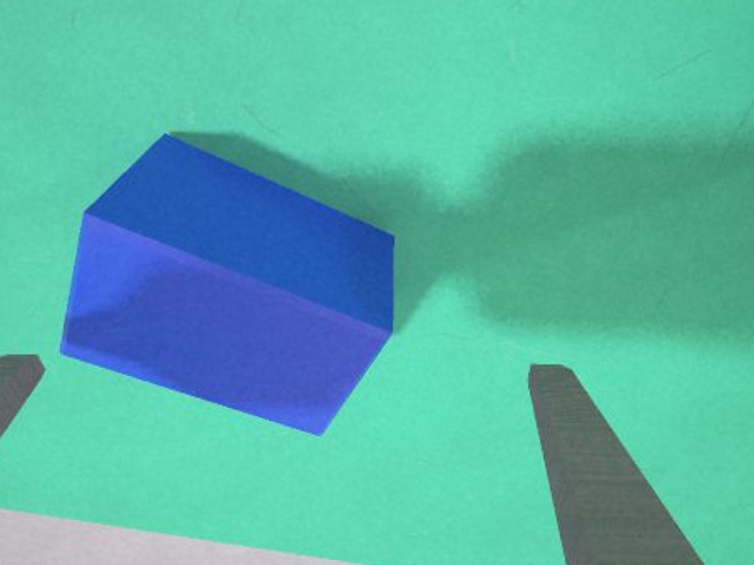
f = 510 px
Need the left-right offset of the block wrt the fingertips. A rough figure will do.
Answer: Just about 0.01 meters left.
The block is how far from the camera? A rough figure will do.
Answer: 0.09 meters, roughly.
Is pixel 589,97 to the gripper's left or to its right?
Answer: My answer: right.
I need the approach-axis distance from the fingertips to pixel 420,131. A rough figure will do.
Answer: 0.05 meters forward.
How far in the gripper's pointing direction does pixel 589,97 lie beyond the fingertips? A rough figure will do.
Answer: That'd be 0.05 meters.
